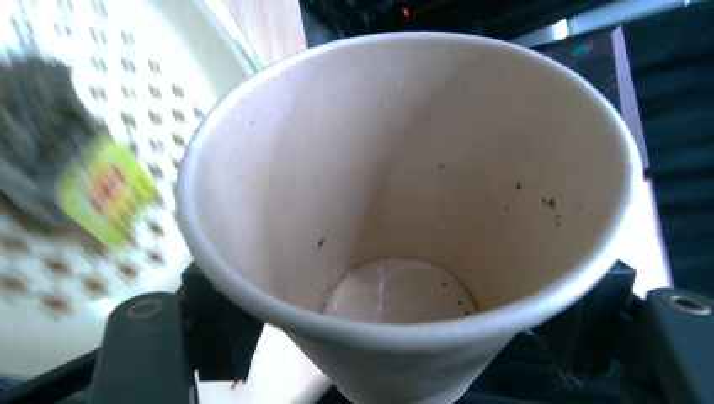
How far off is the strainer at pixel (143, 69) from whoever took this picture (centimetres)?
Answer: 14.8 centimetres
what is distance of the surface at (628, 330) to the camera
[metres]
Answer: 0.068 metres
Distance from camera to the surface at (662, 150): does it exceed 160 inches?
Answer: no
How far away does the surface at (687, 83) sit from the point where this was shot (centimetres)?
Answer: 183.4 centimetres
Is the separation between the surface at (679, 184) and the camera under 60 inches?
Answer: no
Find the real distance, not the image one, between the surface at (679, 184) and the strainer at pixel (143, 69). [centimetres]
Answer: 251.8 centimetres
